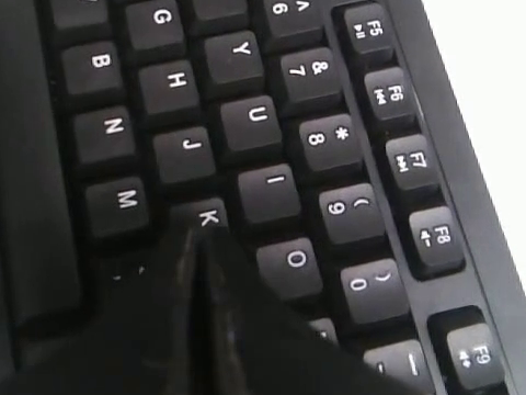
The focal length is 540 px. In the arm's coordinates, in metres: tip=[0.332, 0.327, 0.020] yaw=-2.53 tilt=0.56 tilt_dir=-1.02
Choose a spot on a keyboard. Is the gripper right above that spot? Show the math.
Keyboard: at (130, 66)
Where the gripper would land: (195, 290)
Offset right in the picture ≈ -0.017 m
Offset up in the picture ≈ 0.059 m
Picture right, in the arm's axes = (cos(yaw), sin(yaw)) = (cos(-2.53), sin(-2.53)) = (-0.819, -0.574)
Picture up, in the arm's axes = (-sin(yaw), cos(yaw)) = (0.574, -0.819)
Move = offset right × picture right + offset up × picture up = -0.017 × (-0.819, -0.574) + 0.059 × (0.574, -0.819) = (0.048, -0.039) m
New position = tip + move = (0.332, 0.327) + (0.048, -0.039) = (0.380, 0.288) m
Distance to move = √(0.048² + (-0.039)²) = 0.062 m
Lined up (within 0.02 m)? 0.062 ≥ 0.02, so no
